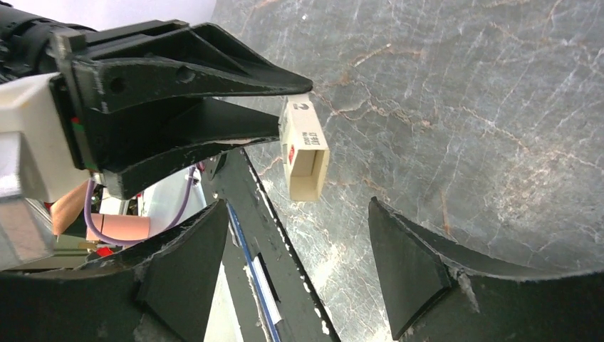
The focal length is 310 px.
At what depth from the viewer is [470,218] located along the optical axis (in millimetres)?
144

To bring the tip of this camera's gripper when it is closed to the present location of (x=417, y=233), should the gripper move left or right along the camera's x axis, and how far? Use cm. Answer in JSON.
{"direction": "right", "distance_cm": 4.0}

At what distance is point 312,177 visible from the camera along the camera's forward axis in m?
0.150

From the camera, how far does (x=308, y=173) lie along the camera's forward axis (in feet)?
0.486

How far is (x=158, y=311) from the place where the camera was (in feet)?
0.252

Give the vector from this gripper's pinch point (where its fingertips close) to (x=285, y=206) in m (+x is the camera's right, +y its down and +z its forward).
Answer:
(-0.011, 0.015, 0.129)

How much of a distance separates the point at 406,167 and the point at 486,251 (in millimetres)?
60

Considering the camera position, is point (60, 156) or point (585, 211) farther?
point (60, 156)

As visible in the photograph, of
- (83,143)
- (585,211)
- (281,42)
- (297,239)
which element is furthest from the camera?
(281,42)

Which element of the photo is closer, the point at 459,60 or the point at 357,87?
the point at 459,60

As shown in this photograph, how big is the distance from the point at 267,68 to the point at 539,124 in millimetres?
147

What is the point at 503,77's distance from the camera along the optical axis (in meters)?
0.141

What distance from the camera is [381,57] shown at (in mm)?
207

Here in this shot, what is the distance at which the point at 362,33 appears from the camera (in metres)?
0.226

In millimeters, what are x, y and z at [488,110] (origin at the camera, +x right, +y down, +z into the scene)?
(89, -29, 145)

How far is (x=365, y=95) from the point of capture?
0.214 meters

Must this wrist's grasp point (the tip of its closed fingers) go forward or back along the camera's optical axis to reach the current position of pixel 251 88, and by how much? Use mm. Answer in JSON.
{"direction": "forward", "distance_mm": 26}

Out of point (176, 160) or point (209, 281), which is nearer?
point (209, 281)

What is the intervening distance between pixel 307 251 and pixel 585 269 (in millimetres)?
167

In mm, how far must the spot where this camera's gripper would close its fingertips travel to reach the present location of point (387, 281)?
53

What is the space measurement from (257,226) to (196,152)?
145 mm

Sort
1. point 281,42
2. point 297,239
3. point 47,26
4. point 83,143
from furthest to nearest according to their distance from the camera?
1. point 281,42
2. point 297,239
3. point 47,26
4. point 83,143

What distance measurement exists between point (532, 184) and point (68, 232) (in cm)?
138.7

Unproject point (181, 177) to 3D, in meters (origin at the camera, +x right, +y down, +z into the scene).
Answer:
(-0.231, 0.011, 0.597)

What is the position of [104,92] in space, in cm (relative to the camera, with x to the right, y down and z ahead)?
(-8.2, -3.3, 12.8)

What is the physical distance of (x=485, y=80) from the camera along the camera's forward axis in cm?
14.8

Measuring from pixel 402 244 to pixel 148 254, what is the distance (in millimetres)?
76
